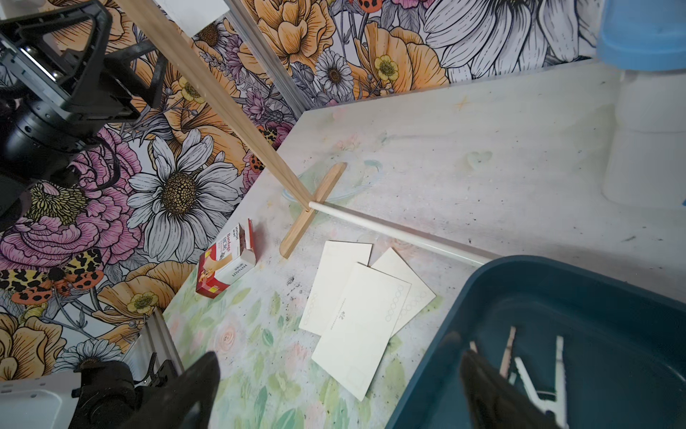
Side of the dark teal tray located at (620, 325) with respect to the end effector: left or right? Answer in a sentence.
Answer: With respect to the fingers, the dark teal tray located at (620, 325) is located on the right.
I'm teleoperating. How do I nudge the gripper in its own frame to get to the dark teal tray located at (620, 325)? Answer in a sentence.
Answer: The hand-frame displacement from the fingertips to the dark teal tray located at (620, 325) is 23.0 cm to the right, 6.7 cm down and 8.0 cm forward.
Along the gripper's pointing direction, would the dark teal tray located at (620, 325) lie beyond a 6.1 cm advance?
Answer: yes
